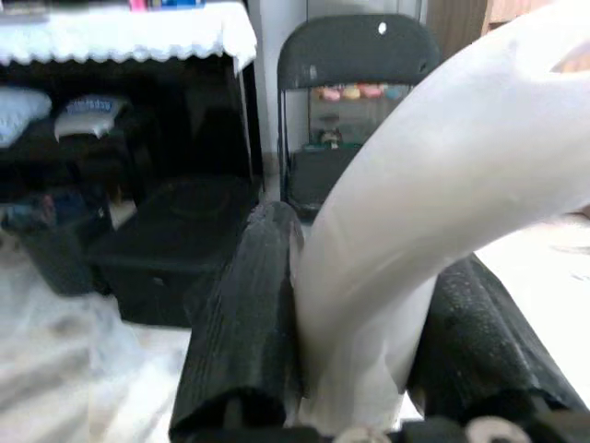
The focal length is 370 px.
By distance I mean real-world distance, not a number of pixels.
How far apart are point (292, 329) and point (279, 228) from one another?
23 mm

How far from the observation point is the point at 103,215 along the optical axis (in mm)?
1068

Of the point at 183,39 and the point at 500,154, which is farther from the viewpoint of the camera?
the point at 183,39

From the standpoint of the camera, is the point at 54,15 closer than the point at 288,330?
No

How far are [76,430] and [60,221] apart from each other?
1.686ft

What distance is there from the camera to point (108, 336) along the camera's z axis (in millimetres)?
988

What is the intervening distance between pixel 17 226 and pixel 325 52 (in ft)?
3.08

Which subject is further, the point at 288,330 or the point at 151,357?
the point at 151,357

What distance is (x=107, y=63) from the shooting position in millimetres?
1026

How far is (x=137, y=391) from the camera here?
86.4cm

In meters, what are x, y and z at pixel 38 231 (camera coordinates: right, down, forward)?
(-0.678, 0.039, 0.972)

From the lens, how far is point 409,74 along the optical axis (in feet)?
3.00

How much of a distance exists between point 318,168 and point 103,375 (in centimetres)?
72.7

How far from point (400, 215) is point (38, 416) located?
1066mm

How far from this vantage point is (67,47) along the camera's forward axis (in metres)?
1.00

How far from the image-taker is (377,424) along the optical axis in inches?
2.78

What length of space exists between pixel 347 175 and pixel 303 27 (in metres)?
0.98

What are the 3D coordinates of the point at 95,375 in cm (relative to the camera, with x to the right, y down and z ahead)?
(-48.8, 38.7, 89.9)

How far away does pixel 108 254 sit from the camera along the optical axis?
0.90m

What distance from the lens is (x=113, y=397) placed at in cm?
85.4

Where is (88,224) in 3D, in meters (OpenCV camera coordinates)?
(-0.570, 0.023, 1.020)
